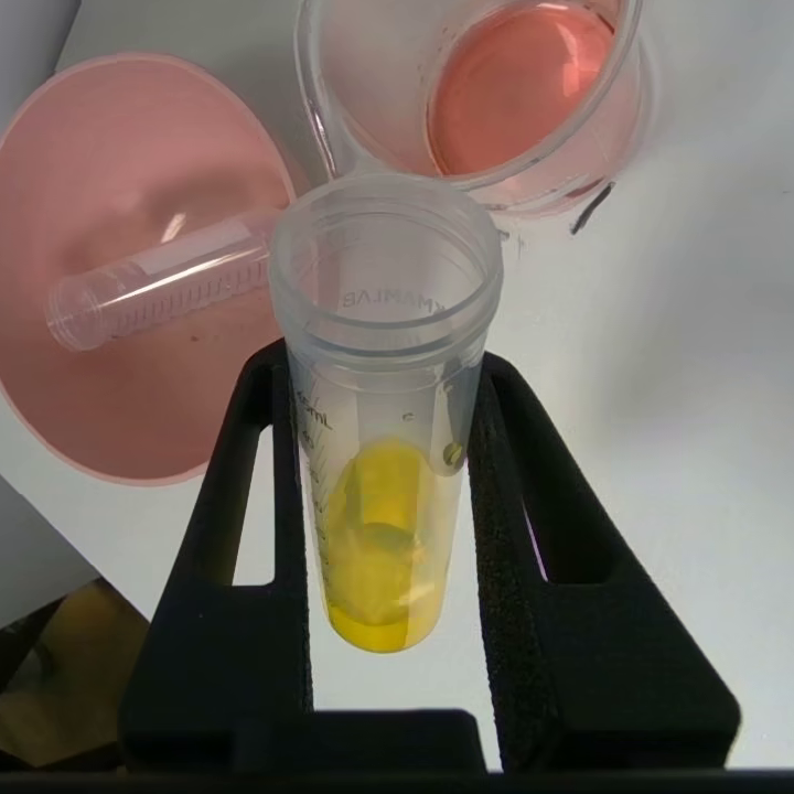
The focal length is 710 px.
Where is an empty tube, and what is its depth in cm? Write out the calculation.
Location: (158, 297)
Edges: (157, 247), (182, 317)
Apparent span = √((182 - 157)² + (317 - 247)²) = 74 px
True span ≈ 3.1 cm
Distance = focal length · true span / apparent span = 710 · 3.1 / 74 = 29.7 cm
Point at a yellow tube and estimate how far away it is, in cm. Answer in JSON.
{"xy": [384, 407], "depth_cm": 10.8}
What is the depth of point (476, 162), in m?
0.265
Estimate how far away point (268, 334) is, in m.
0.306
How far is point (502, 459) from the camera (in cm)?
10.0
